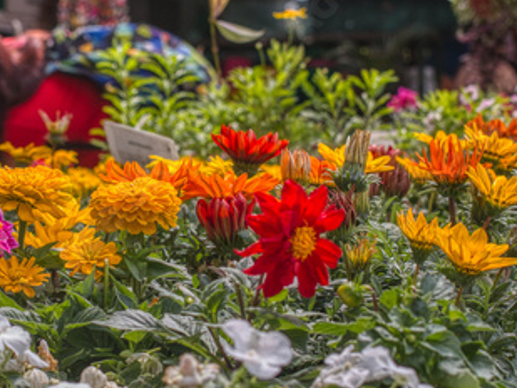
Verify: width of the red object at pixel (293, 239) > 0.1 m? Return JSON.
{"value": false}
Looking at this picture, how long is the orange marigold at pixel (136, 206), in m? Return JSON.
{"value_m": 0.071}
